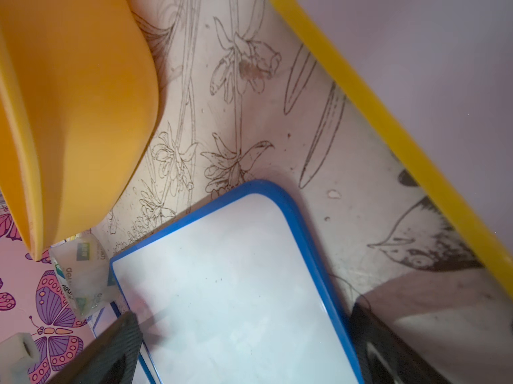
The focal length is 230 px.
From where the picture was taken, the blue-framed whiteboard near column 226, row 285 is about 15.2 centimetres away.
Seen from the wrist camera, the blue-framed whiteboard near column 226, row 285 is offset from the fingertips by 1.3 centimetres to the left.
